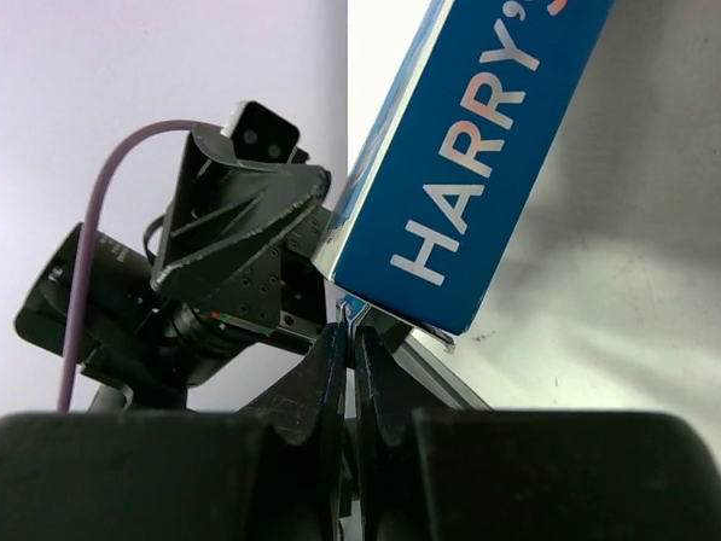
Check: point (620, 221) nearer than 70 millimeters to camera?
no
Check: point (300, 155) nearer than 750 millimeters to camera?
yes
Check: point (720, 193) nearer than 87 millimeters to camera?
no
